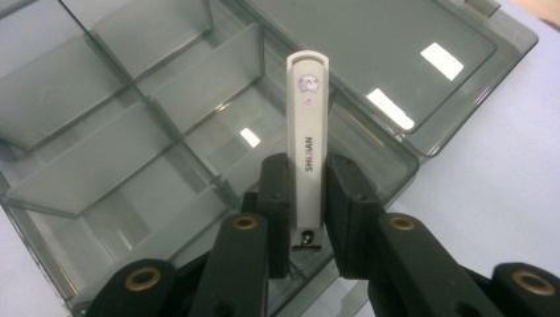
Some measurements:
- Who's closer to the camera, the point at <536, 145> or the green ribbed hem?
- This photo doesn't show any green ribbed hem.
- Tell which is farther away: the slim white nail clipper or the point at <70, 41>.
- It would be the point at <70, 41>.
